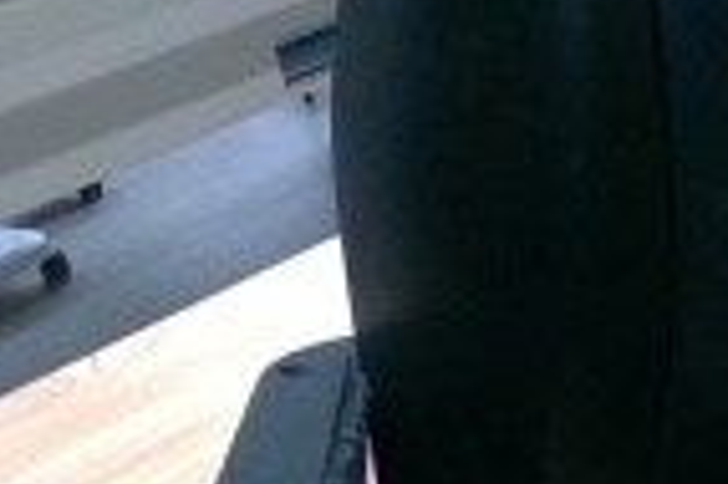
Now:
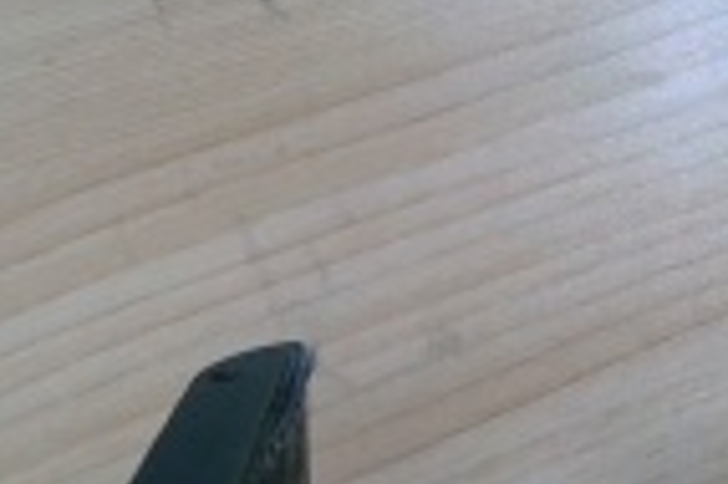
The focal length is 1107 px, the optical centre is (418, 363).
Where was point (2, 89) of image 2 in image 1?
out of view
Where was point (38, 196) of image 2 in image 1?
out of view
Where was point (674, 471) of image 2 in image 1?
out of view
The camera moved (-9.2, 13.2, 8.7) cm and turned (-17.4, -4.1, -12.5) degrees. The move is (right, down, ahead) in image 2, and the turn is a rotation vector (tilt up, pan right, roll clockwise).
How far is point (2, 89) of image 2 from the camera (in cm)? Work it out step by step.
In image 1: out of view, so can't triangulate
Depth ~ 20.9 cm
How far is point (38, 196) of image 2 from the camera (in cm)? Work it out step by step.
In image 1: out of view, so can't triangulate
Depth ~ 18.9 cm
